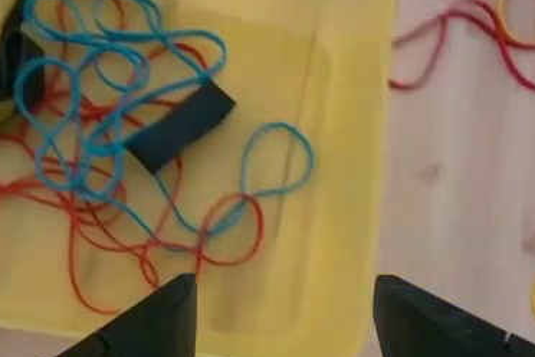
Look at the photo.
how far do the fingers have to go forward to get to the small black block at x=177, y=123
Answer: 12.5 cm
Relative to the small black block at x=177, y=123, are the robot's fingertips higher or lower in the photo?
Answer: lower
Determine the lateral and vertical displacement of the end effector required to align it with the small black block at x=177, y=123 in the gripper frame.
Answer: 4.3 cm left and 2.0 cm up
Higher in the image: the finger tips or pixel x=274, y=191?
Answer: pixel x=274, y=191
